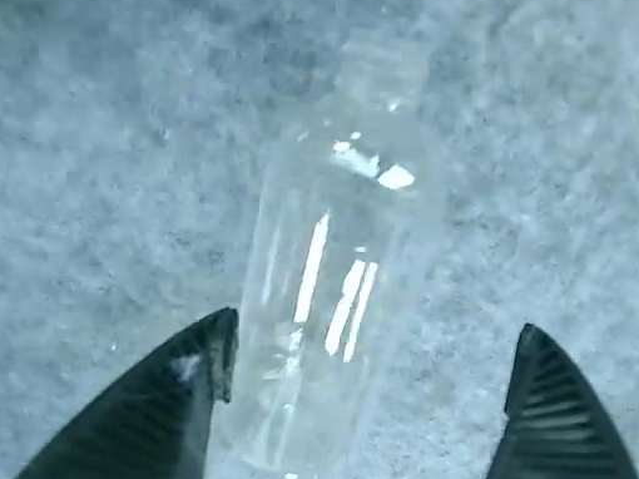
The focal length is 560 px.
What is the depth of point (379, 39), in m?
0.140
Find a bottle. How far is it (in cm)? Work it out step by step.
Position in the image: (352, 189)
Edge pixels: (255, 238), (420, 280)
Size in pixels = √((420 - 255)² + (280 - 238)²) = 170 px
Physical size ≈ 5.0 cm
Depth = focal length · physical size / size in pixels = 560 · 5.0 / 170 = 16.5 cm
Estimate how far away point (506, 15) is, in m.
0.137
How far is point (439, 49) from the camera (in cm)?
14.0
